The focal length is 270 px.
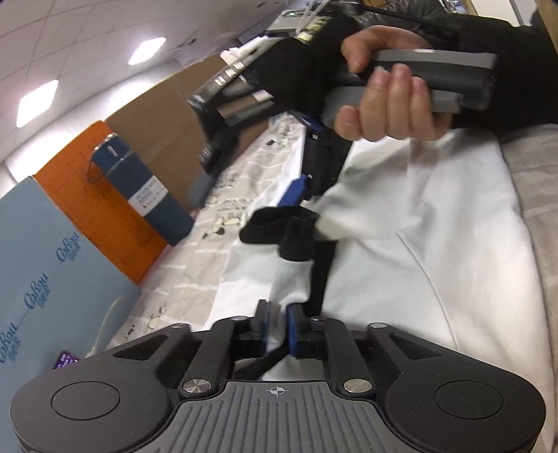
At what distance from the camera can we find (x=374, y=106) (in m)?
0.148

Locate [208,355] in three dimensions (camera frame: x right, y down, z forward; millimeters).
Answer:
(-21, 38, 73)

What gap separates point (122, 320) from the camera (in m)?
0.328

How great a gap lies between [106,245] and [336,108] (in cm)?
42.7

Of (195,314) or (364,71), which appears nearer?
(364,71)

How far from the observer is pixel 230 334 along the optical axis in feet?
0.287

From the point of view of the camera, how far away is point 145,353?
0.073 metres

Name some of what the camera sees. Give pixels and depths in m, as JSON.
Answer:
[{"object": "white sweatshirt", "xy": [405, 266], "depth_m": 0.136}]

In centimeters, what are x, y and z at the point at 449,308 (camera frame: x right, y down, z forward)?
(7.8, 3.6, 10.4)

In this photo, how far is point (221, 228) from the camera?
1.025ft

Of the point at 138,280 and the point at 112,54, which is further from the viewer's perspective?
the point at 112,54

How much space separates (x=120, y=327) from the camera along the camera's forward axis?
12.58 inches

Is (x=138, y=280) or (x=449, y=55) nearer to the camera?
(x=449, y=55)

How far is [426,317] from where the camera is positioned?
0.108 metres

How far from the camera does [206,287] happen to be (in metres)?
0.253

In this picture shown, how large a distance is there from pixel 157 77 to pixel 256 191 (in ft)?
18.906

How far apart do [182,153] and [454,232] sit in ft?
1.818

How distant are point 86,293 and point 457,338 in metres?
0.406
